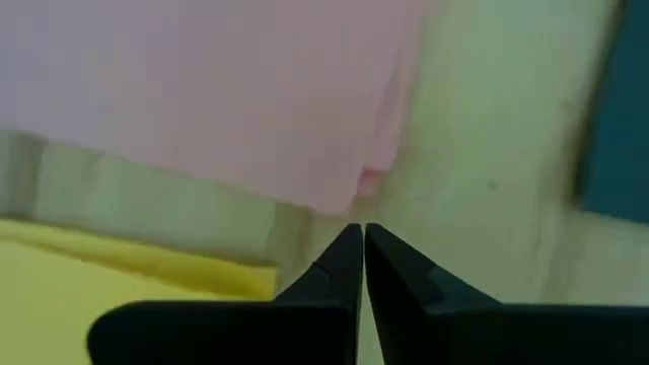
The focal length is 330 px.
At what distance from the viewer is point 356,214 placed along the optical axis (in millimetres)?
120

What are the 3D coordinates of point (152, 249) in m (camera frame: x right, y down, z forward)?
(-0.065, 0.024, 0.122)

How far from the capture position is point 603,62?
113 mm

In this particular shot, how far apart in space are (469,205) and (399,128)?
0.038m

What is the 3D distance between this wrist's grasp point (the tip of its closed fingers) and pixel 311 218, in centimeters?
2.1

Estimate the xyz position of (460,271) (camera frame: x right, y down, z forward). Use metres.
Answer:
(0.049, 0.031, 0.120)

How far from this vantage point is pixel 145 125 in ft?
0.394

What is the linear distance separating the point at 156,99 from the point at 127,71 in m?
0.015

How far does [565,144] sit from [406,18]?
0.072m

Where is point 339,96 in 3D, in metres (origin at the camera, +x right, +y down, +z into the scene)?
(0.004, -0.032, 0.117)

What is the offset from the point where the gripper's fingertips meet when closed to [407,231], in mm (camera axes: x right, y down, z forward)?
(19, -3, 10)

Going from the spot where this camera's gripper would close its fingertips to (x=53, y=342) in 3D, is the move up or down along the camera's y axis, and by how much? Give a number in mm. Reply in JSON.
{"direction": "down", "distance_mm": 39}

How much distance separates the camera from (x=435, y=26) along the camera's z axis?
114 mm

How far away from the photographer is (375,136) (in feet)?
0.386

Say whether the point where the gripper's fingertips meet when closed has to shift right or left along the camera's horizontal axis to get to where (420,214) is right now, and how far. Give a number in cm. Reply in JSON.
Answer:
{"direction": "right", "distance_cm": 2.4}

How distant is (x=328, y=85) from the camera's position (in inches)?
4.60

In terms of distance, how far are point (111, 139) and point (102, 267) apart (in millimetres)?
48

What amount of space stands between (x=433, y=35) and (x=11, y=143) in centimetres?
16.0

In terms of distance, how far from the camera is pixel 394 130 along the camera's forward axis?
11.7 centimetres

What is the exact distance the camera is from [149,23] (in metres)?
0.117

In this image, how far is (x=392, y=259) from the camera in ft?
0.256
